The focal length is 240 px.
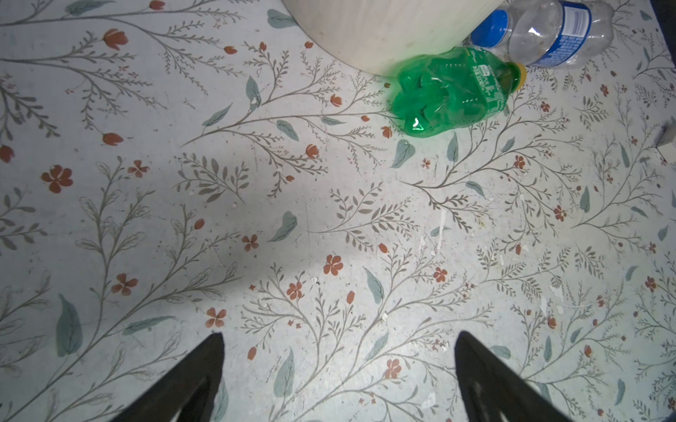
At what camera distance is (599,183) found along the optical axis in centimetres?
30.4

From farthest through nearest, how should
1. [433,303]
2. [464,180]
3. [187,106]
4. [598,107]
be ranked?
[598,107] > [464,180] > [433,303] > [187,106]

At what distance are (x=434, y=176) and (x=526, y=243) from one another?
0.127m

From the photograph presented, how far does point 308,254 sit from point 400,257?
0.274ft

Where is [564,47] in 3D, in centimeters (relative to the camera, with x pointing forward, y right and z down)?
(25.3, 24.1, -16.4)

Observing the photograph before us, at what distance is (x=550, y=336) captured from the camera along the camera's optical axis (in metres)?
0.249

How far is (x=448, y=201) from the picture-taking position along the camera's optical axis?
239 mm

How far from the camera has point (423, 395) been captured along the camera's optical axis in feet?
0.669

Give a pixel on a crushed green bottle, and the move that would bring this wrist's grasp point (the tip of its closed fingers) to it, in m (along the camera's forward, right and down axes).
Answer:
[450,98], offset (0.105, 0.095, -0.139)

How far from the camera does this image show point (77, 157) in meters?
0.163

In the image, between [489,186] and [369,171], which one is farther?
[489,186]

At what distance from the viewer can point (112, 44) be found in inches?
7.01

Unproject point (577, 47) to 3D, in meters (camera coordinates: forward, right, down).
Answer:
(0.256, 0.259, -0.166)

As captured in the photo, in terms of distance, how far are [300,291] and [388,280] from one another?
7.8 cm

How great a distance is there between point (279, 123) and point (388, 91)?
11.5 centimetres

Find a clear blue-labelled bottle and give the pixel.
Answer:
(548, 32)

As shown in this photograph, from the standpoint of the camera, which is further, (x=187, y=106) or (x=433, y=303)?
(x=433, y=303)

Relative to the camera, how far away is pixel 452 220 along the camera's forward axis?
0.777 feet

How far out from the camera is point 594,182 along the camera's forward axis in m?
0.301
